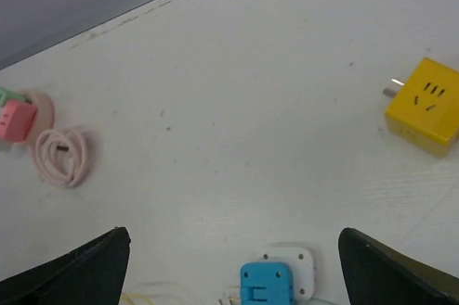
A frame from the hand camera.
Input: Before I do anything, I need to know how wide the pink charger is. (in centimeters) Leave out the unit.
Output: 4.6
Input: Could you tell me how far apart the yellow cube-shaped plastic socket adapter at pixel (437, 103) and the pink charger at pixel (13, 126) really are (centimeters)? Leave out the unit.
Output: 56.1
